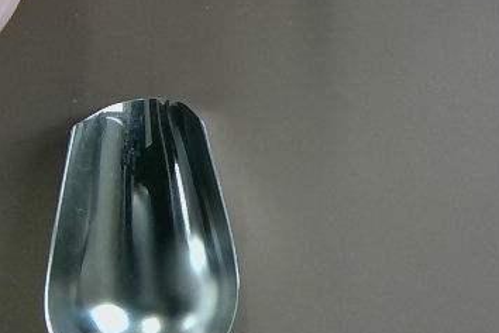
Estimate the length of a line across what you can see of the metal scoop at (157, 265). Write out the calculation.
Physical size ≈ 9.7 cm
Edges: (47, 265), (237, 265)
Apparent size = 237 − 47 = 190 px
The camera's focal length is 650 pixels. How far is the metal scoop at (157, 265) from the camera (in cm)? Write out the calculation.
Depth = focal length × physical size / apparent size = 650 × 9.7 / 190 = 33.2 cm
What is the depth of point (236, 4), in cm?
36.5
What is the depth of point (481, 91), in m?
0.37
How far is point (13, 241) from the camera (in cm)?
36.4
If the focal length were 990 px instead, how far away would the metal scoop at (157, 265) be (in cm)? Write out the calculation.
Depth = focal length × physical size / apparent size = 990 × 9.7 / 190 = 50.5 cm
